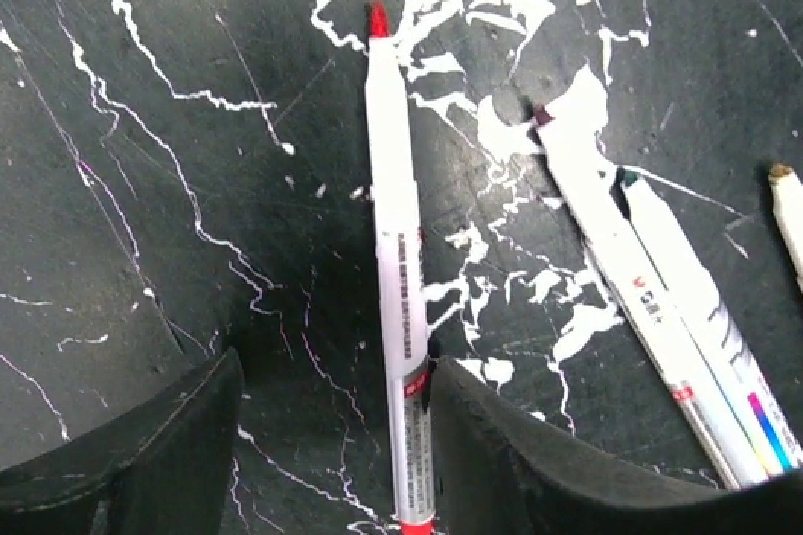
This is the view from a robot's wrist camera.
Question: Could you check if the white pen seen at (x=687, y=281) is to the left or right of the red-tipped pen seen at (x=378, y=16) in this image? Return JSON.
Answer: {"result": "right"}

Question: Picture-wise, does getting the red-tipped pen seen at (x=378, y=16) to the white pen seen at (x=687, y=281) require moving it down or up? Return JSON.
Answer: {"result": "down"}

